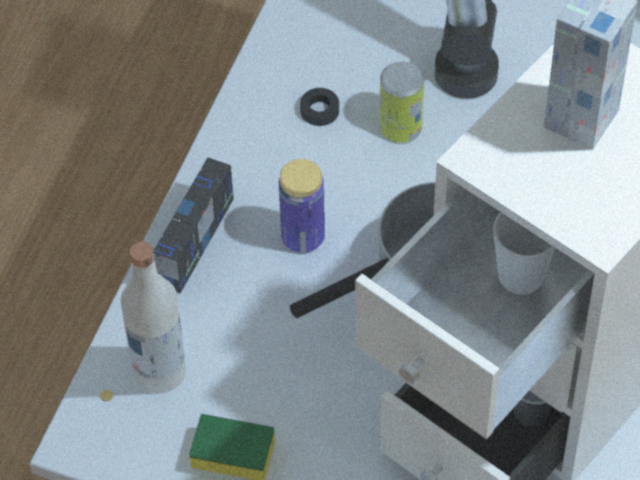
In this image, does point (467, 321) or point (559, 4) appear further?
point (559, 4)

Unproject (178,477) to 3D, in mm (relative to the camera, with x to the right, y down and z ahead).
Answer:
(-193, 325, 2909)

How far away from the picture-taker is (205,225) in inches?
121.26

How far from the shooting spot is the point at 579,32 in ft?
7.905

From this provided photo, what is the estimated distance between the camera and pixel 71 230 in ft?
13.115

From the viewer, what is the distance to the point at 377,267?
2.980 m

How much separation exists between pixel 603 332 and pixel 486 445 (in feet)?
1.242

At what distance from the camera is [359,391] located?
298.2 centimetres

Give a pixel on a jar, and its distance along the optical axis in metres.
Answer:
[302, 205], 3.010 metres

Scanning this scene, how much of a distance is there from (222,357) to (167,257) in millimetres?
162

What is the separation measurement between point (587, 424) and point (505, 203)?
407 millimetres

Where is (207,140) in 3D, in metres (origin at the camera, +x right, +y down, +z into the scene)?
(-0.171, -0.151, 3.234)

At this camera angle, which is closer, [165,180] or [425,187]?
[425,187]

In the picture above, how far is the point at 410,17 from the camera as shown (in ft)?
11.042

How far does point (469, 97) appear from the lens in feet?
10.711

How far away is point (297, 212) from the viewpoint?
119.09 inches

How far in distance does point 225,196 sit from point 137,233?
891 mm

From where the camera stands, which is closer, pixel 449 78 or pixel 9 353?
pixel 449 78

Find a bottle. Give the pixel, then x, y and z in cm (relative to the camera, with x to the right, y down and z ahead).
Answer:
(152, 325), at (-22.3, 11.4, 283.6)
